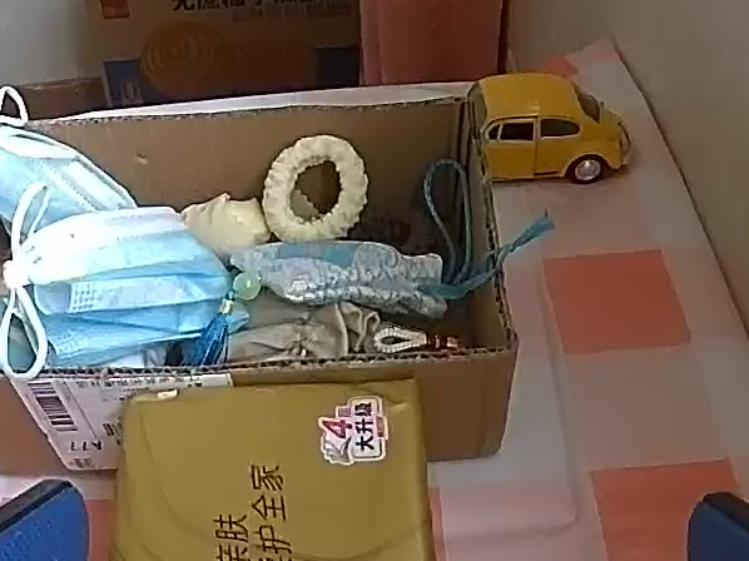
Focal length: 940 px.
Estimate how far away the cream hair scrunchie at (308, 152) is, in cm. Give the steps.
True size ≈ 4.2 cm
Edges: (264, 188), (367, 188)
Size in the image = 367 − 264 = 103 px
Depth = focal length × true size ÷ size in the image = 940 × 4.2 ÷ 103 = 38.3 cm
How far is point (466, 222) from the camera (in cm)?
37.2
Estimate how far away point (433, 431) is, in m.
0.320
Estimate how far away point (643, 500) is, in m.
0.322
